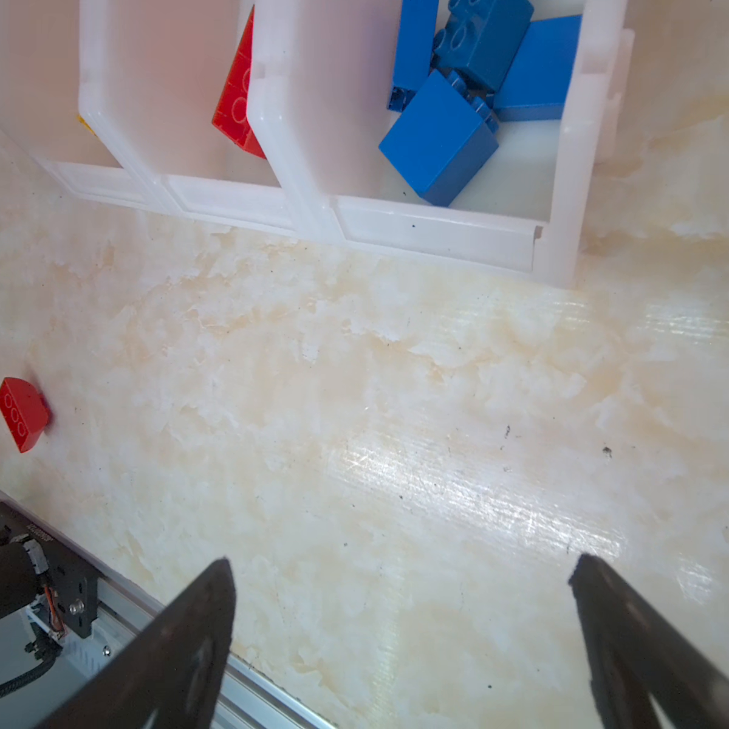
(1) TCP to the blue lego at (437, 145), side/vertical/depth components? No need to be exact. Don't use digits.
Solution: Right two centimetres; up eight centimetres; forward thirteen centimetres.
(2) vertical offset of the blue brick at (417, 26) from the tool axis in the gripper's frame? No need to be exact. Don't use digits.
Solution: Up twelve centimetres.
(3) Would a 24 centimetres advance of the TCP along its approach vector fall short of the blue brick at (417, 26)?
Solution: No.
